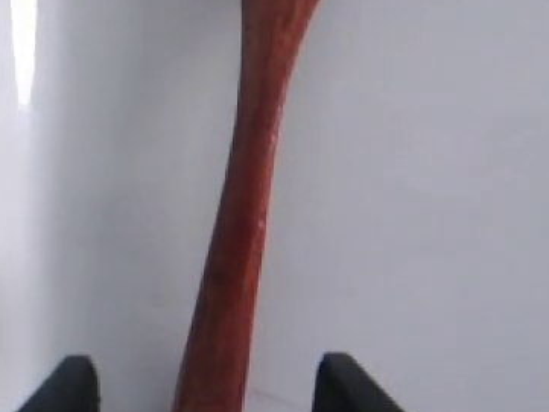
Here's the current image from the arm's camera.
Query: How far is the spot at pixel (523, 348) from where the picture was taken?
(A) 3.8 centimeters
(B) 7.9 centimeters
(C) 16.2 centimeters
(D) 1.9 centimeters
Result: (C) 16.2 centimeters
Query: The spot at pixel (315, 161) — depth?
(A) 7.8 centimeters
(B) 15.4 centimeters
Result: (B) 15.4 centimeters
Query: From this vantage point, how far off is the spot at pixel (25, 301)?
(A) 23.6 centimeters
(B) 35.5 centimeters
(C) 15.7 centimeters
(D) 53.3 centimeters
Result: (C) 15.7 centimeters
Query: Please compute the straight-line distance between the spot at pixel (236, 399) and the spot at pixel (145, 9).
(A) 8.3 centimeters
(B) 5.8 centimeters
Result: (A) 8.3 centimeters
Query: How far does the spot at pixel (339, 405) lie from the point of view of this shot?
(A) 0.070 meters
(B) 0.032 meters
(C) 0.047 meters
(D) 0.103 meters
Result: (D) 0.103 meters
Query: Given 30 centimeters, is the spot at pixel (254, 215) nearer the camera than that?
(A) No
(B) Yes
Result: (B) Yes
